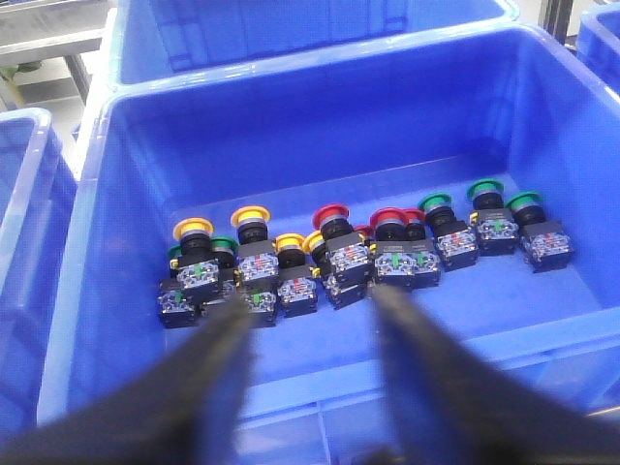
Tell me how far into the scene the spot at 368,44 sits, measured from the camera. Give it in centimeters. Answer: About 47.7 centimeters.
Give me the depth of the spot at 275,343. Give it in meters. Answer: About 0.443 meters.
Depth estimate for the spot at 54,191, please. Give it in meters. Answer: About 0.415 meters.
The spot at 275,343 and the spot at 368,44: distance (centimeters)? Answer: About 30.6 centimeters.
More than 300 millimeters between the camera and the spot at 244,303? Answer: No.
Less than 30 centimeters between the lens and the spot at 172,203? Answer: No.
